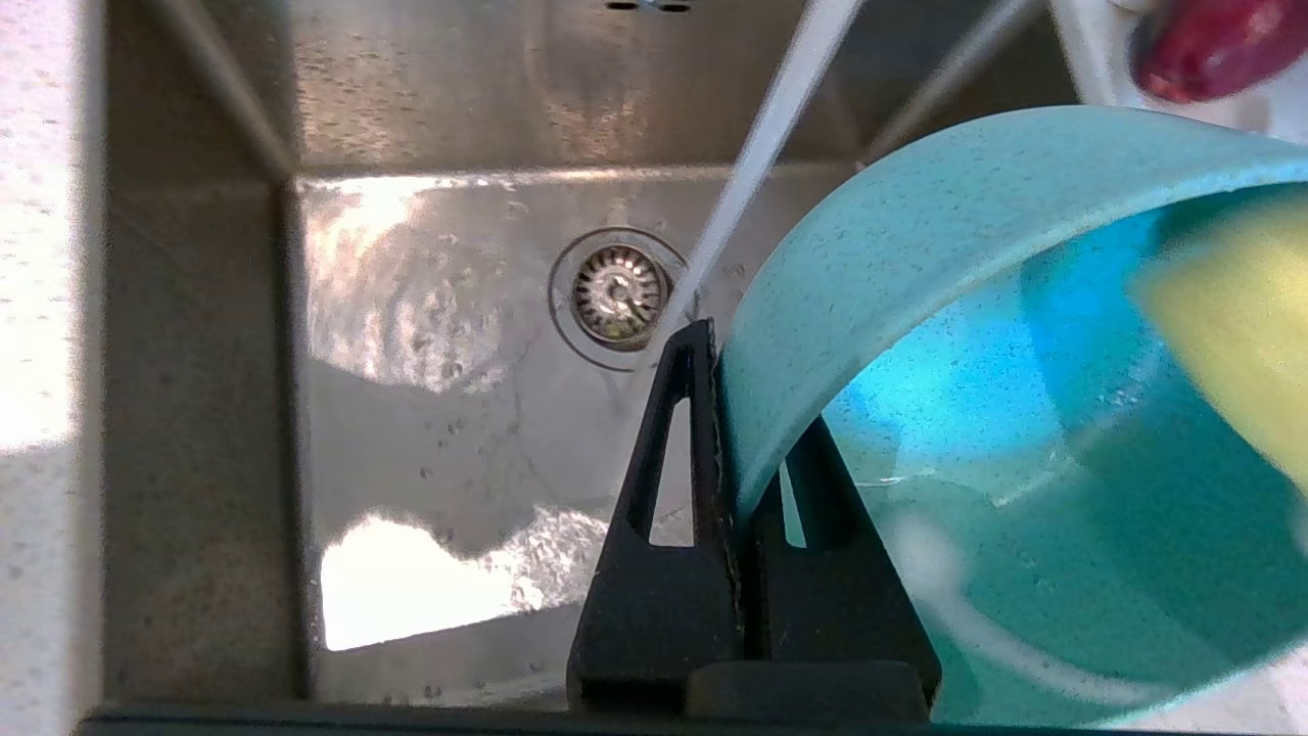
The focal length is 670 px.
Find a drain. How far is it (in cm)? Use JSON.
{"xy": [615, 272], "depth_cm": 48.0}
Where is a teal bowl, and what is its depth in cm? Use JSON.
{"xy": [1091, 524], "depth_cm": 14.5}
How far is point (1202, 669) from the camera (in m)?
0.122
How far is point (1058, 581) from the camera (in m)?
0.142
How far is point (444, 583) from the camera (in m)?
0.418
